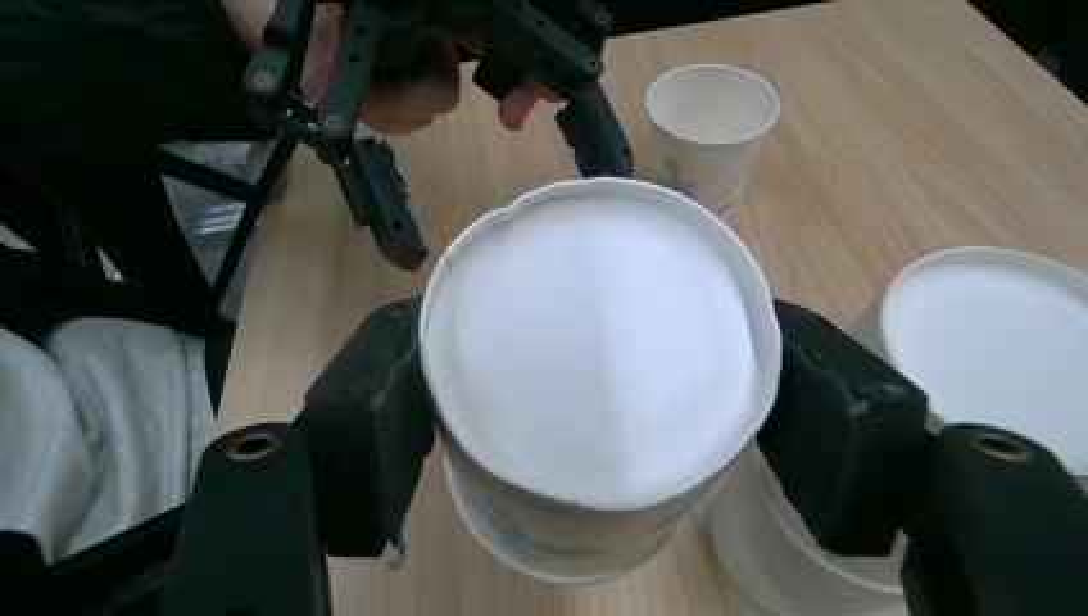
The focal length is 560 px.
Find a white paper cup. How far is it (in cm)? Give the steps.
Position in the image: (601, 340)
Endpoints: (439, 413), (779, 337)
Apparent size = √((779 - 439)² + (413 - 337)²) = 348 px
Real size ≈ 5.0 cm
Depth = focal length · real size / apparent size = 560 · 5.0 / 348 = 8.0 cm
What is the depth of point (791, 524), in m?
0.167
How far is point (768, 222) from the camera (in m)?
0.360
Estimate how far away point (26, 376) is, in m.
0.308
